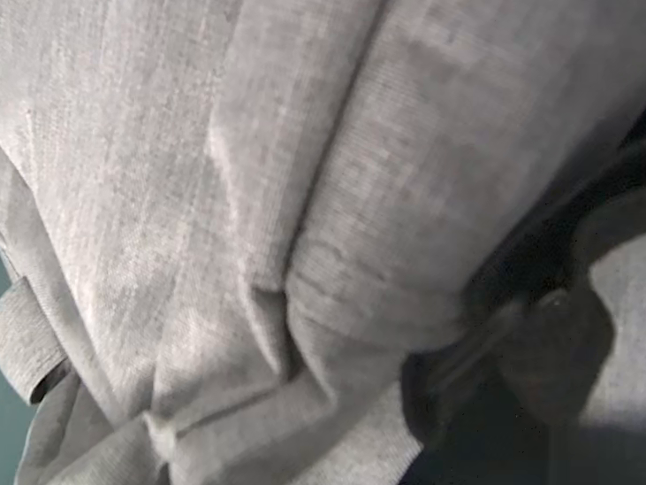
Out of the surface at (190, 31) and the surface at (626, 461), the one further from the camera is the surface at (626, 461).
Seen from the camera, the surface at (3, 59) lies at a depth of 0.164 m.
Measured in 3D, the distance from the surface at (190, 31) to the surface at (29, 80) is 0.081 m.
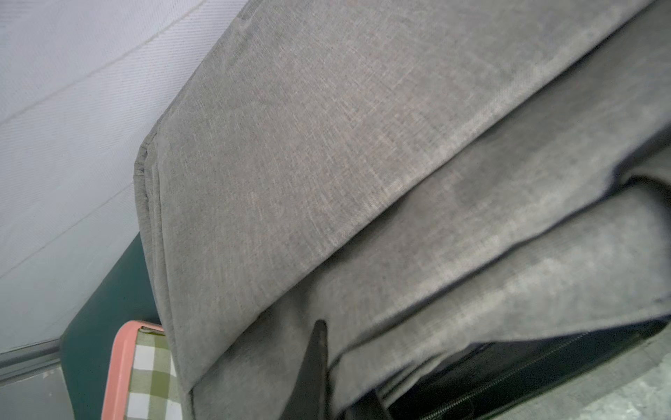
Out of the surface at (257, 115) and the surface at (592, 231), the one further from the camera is the surface at (257, 115).
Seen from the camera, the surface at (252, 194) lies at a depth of 0.126 m.
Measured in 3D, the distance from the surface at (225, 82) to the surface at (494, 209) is 0.198 m.
